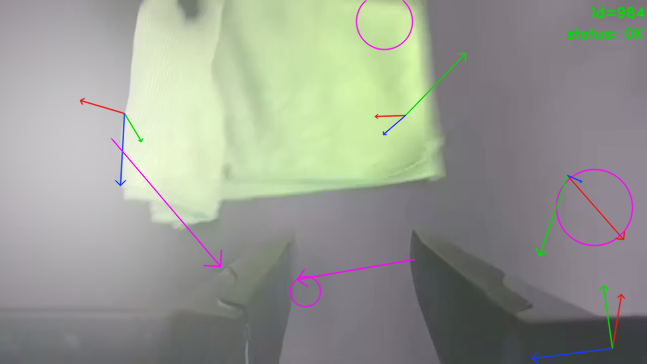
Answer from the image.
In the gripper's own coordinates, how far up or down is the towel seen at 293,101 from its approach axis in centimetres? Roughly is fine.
Up by 3 cm.
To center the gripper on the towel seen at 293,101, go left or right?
Left.
